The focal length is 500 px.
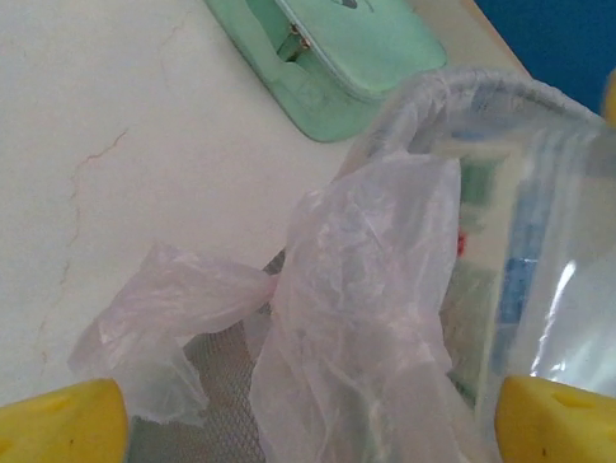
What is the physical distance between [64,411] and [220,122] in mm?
431

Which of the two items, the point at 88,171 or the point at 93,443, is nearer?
the point at 93,443

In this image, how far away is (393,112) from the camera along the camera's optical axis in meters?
0.147

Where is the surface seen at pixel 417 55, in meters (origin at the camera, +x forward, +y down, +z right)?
(0.578, -0.206, 0.128)

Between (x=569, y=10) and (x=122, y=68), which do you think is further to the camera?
(x=569, y=10)

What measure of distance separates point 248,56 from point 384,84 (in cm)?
14.8

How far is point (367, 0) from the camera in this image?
57.3 centimetres

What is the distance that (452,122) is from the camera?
179 millimetres

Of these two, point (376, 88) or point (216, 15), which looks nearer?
point (376, 88)

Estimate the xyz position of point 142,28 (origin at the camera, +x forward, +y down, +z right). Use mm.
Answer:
(484, -200, -163)

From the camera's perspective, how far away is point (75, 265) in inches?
13.88

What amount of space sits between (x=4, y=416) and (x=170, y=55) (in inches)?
18.50

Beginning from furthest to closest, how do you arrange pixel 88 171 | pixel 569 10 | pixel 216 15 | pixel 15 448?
pixel 569 10 > pixel 216 15 > pixel 88 171 > pixel 15 448

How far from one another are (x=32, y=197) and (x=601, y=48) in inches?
24.66

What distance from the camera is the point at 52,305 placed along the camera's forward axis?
0.333m

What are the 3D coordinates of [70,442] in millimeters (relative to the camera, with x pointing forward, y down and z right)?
(76, 32, -36)

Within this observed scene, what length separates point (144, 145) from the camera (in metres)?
0.427

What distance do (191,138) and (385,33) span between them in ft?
0.855

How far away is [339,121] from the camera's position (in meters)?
0.524

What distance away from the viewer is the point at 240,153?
1.590 ft

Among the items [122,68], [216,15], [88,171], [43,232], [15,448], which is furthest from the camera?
[216,15]

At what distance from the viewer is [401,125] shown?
0.145m
